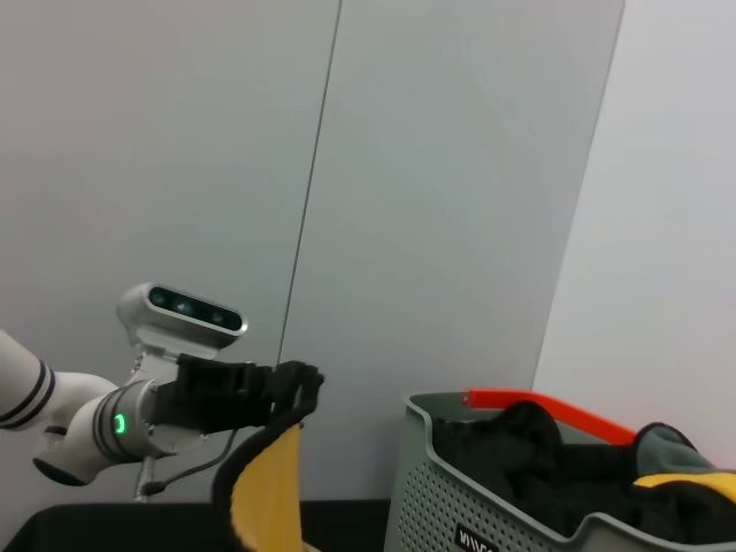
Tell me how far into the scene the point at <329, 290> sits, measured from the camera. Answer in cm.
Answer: Looks like 87.3 cm.
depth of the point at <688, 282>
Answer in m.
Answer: It's about 0.815 m away.
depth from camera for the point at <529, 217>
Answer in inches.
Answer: It's roughly 38.0 in from the lens.
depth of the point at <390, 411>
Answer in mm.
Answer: I'd estimate 940 mm.
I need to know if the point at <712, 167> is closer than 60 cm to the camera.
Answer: No
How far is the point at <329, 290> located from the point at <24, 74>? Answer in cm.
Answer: Best guess: 40.3 cm.
